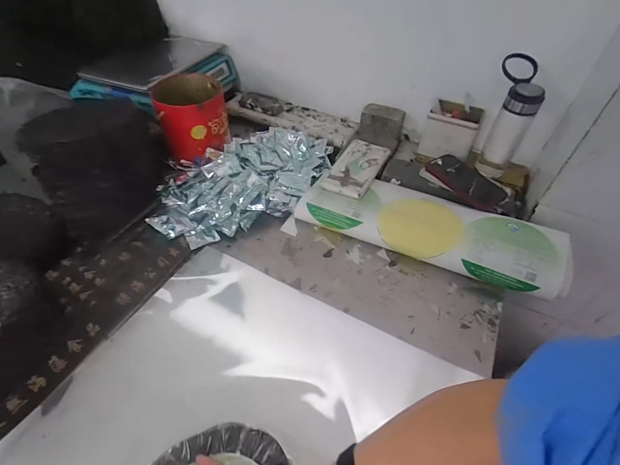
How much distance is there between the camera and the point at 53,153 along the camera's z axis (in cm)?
59.0

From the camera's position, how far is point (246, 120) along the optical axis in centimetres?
103.7

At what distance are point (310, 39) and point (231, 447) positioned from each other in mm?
1029

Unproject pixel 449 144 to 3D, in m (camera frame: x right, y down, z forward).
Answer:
(0.349, -0.221, 0.824)

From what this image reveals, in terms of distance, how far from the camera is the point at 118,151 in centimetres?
62.0

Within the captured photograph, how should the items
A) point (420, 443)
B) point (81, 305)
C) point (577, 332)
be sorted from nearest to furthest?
point (420, 443) → point (81, 305) → point (577, 332)

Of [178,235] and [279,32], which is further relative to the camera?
[279,32]

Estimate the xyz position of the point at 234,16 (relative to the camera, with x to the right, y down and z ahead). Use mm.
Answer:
(-226, -650, 991)

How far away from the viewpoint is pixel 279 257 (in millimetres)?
662

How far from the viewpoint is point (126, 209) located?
2.168 feet

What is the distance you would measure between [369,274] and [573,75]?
0.61m

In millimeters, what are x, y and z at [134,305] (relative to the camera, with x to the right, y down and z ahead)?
(-299, 124, 560)

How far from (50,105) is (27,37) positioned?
25.6cm

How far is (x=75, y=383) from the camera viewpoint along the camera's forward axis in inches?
18.44

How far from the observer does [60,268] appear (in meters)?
0.60

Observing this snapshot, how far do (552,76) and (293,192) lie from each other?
2.211 feet

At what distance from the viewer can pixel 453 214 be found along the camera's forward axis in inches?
27.52

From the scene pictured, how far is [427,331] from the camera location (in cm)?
55.2

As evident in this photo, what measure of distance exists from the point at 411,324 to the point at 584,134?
0.47 meters

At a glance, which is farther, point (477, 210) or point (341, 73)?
point (341, 73)

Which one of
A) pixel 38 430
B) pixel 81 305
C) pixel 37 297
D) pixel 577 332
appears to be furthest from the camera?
pixel 577 332

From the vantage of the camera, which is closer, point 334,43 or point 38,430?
point 38,430

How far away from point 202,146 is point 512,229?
69.4 cm
